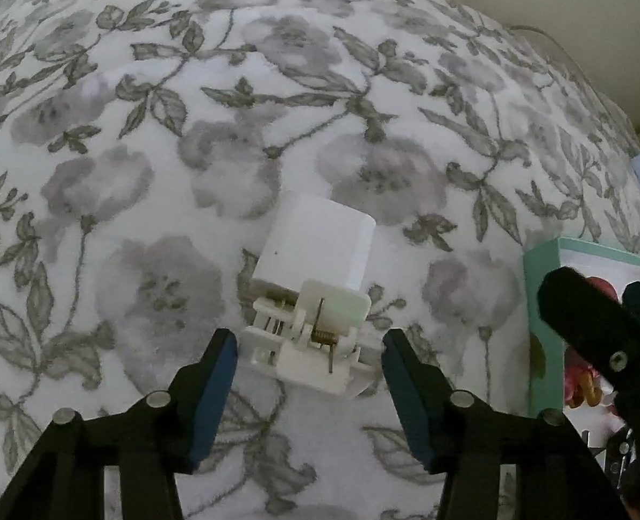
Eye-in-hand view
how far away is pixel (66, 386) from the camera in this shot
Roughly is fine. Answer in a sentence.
As far as I can tell, pixel (66, 386) is 11 centimeters from the camera.
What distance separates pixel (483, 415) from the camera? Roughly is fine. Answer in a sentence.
Pixel (483, 415) lies at roughly 7 centimeters from the camera.
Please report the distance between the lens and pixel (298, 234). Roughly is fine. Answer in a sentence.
Relative to the camera, pixel (298, 234) sits at a depth of 13 centimeters.
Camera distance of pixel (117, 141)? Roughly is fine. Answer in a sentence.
Pixel (117, 141) is at a depth of 15 centimeters.
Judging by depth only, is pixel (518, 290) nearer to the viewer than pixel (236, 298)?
No.
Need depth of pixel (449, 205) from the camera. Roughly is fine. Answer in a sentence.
Along the camera's viewing axis, pixel (449, 205) is 18 centimeters out.
